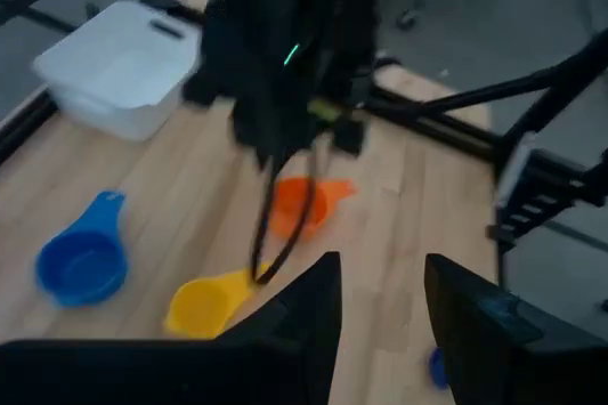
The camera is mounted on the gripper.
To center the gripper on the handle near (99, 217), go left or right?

Relative to the end effector, the handle near (99, 217) falls on the left.

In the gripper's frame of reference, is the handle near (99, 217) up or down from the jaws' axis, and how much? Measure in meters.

In the gripper frame, the vertical correction needed to align with the handle near (99, 217) is 0.098 m down.

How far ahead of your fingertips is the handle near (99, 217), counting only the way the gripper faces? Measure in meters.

Along the tool axis, the handle near (99, 217) sits beyond the tool tip by 0.297 m.

